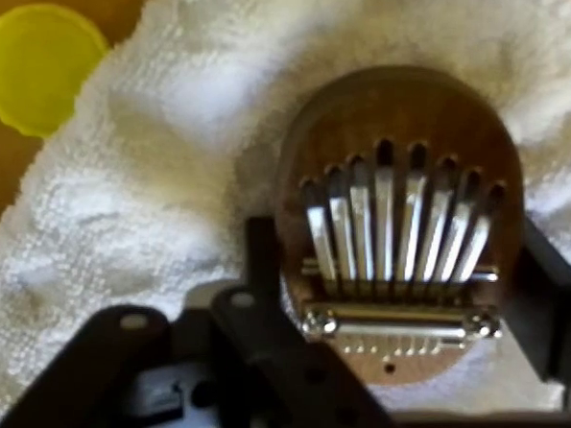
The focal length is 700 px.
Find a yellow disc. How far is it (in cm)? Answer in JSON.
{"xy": [42, 50], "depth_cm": 16.7}
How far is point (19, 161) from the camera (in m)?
0.18
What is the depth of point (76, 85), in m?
0.17
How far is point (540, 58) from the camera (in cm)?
14.9
